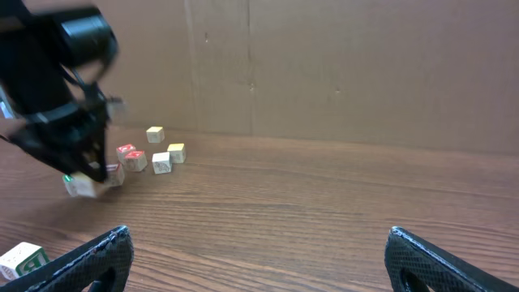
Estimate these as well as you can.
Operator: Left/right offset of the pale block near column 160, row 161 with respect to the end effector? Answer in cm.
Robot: 18.1 cm left
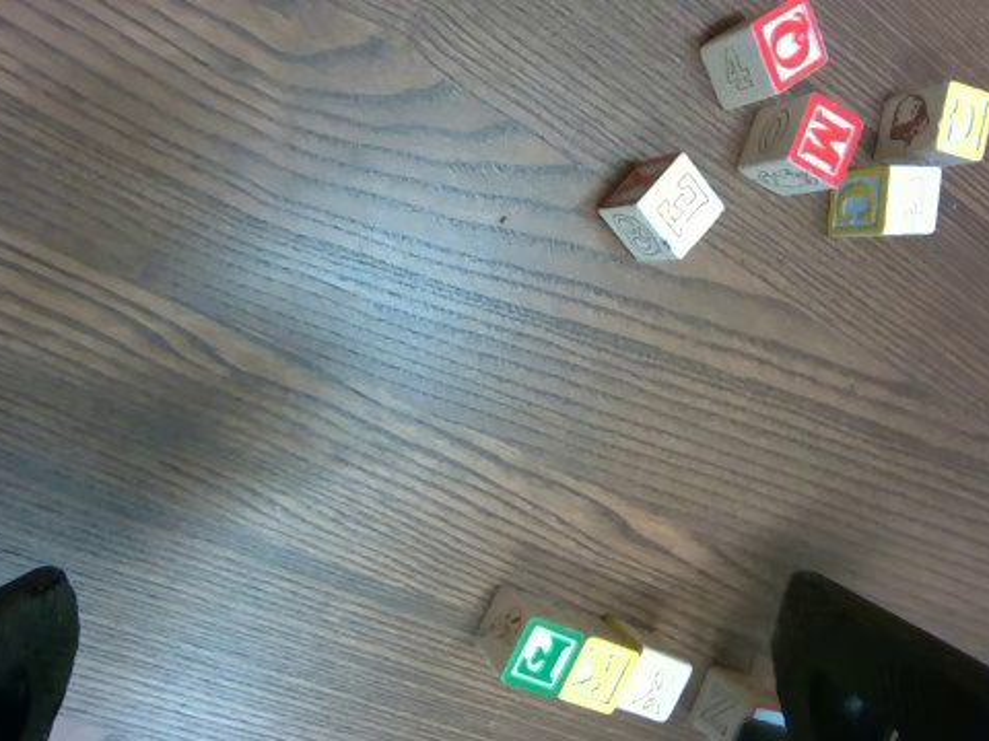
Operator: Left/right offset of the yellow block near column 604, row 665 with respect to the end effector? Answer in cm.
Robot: 8.0 cm right
